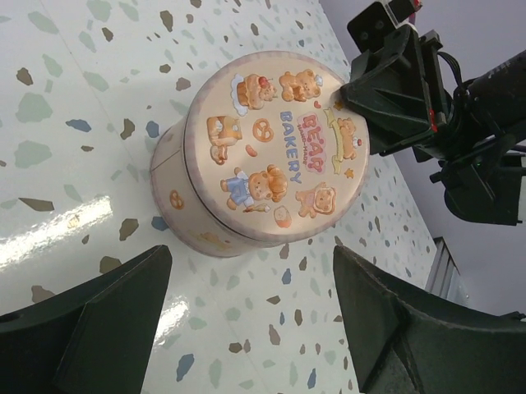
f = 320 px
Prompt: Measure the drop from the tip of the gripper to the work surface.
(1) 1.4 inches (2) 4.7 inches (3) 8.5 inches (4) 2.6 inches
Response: (2)

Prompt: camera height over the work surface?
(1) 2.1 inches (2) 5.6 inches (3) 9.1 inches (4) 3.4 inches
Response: (3)

